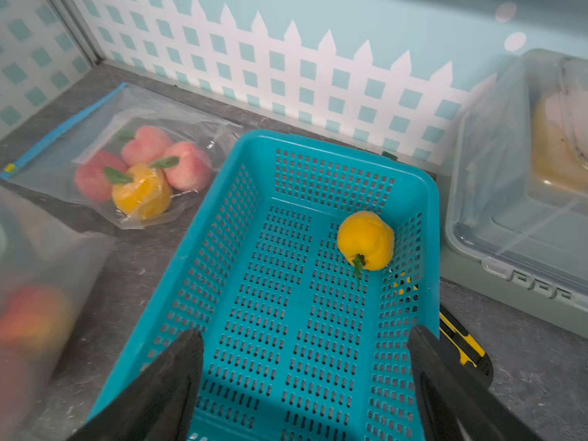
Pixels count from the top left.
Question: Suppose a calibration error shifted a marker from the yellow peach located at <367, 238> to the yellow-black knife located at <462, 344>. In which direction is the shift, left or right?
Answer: Right

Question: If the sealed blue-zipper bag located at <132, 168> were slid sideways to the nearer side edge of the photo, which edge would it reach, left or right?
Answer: Left

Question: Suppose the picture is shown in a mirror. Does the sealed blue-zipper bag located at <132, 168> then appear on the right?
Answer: Yes

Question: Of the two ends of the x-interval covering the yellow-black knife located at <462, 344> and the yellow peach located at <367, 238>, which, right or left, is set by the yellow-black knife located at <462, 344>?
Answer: Right

